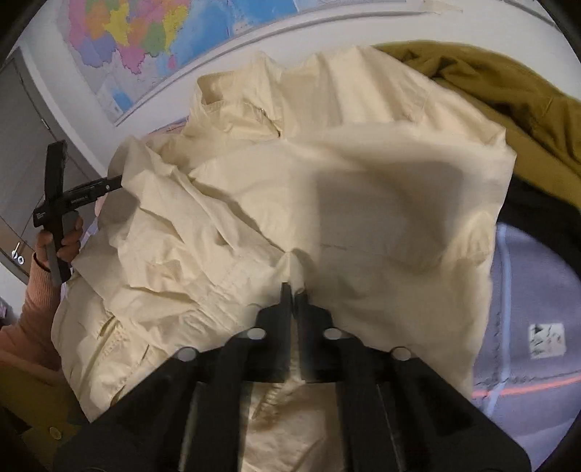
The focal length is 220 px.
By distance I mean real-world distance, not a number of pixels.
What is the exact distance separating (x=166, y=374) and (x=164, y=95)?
52.1 cm

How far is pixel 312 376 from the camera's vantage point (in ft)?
0.208

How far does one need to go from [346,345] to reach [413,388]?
31 mm

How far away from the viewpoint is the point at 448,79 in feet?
0.373

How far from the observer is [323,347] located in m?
0.073

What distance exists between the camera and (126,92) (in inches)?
14.92

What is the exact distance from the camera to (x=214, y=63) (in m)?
0.266

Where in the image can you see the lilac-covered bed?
(527,272)

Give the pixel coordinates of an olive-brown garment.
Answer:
(508, 98)

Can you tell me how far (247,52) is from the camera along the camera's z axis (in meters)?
0.233

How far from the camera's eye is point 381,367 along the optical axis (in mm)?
62

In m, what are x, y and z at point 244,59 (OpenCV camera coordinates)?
(-0.066, -0.255, 0.246)

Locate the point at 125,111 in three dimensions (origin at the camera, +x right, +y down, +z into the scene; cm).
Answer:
(-49.1, -36.9, 45.2)

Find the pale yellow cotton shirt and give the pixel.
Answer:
(363, 203)

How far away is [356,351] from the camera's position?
0.069 m
